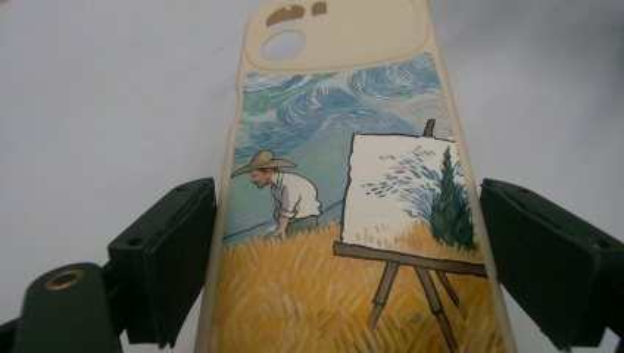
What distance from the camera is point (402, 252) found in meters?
0.076

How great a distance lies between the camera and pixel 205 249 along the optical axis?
7.9cm

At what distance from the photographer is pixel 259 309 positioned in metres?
0.072

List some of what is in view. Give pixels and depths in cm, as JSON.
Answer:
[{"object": "phone case", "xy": [353, 214], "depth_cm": 8.1}]

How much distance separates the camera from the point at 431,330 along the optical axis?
7.0 cm

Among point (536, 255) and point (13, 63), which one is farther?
point (13, 63)

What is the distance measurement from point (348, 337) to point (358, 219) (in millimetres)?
27

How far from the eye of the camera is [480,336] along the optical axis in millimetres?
69

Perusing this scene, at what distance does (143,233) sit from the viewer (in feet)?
0.211

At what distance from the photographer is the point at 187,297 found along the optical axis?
2.88 inches

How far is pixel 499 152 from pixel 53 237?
221mm

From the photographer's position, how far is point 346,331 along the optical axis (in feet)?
0.228

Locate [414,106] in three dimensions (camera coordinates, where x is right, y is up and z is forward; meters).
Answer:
(0.031, 0.021, 0.098)

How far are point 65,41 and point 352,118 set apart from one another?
0.267 metres

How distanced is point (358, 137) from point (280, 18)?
74 millimetres

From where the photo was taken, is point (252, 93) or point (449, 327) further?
point (252, 93)

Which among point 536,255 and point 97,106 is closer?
point 536,255

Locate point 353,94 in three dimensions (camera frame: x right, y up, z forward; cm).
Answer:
(1.3, 2.6, 10.1)
